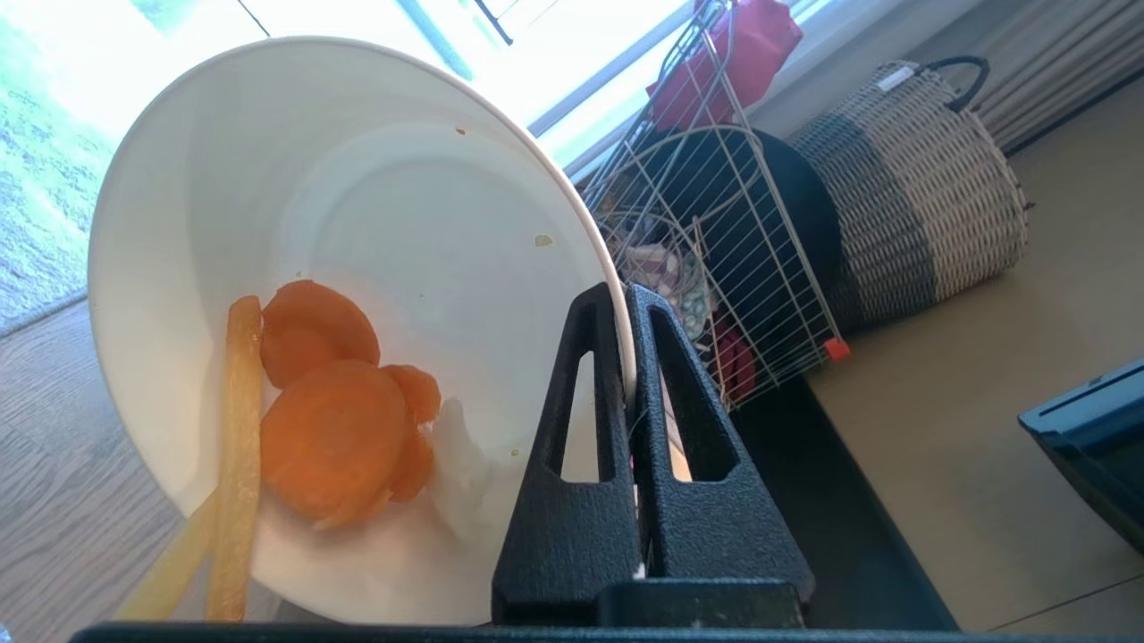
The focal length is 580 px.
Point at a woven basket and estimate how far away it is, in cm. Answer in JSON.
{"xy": [911, 196], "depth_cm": 83.1}
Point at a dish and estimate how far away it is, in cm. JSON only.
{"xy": [357, 179], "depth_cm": 16.0}
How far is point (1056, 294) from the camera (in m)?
0.813
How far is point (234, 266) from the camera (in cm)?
16.2
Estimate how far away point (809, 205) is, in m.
0.828
